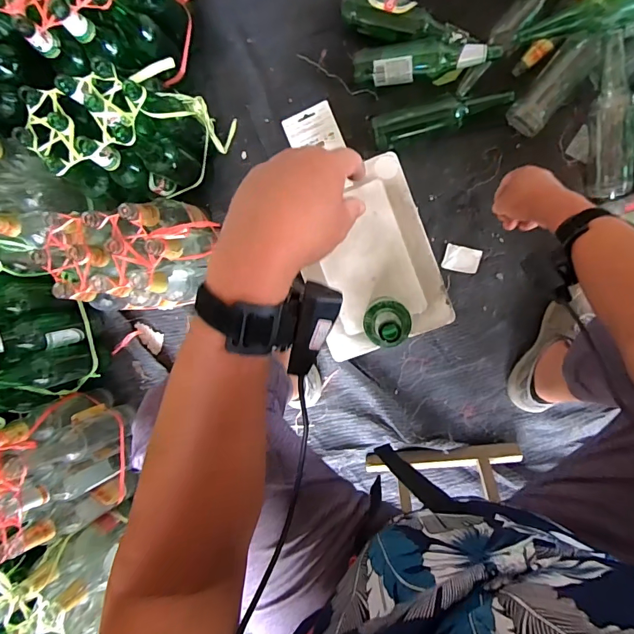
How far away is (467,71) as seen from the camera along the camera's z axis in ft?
2.611

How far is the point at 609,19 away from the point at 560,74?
0.317 feet

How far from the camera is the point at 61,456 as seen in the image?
788mm

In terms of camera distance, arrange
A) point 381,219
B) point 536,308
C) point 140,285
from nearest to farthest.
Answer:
point 140,285 → point 381,219 → point 536,308

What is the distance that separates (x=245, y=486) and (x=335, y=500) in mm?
166

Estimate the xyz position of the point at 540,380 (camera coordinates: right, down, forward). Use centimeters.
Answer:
(39.7, 11.3, 73.8)

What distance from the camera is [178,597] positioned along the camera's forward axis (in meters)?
0.295

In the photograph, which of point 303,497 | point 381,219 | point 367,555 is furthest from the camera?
point 381,219

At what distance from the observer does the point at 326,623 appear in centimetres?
33.0

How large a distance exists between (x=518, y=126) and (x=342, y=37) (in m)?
0.386

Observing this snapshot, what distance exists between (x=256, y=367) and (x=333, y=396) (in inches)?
23.19

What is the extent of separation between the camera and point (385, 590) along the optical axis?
327 millimetres

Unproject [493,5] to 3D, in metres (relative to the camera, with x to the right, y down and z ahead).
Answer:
(0.337, -0.595, 0.793)

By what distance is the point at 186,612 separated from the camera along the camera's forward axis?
29.4 centimetres

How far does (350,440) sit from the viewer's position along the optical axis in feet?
2.843

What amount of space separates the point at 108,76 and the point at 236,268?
22.77 inches

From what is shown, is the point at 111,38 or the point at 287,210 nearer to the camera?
the point at 287,210

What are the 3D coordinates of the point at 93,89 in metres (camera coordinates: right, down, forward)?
(-0.355, -0.361, 0.659)

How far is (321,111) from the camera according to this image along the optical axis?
2.777 ft

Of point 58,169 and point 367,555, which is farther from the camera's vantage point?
point 58,169

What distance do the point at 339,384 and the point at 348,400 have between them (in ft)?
0.125

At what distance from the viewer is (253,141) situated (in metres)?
0.867

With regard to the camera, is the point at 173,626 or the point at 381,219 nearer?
the point at 173,626
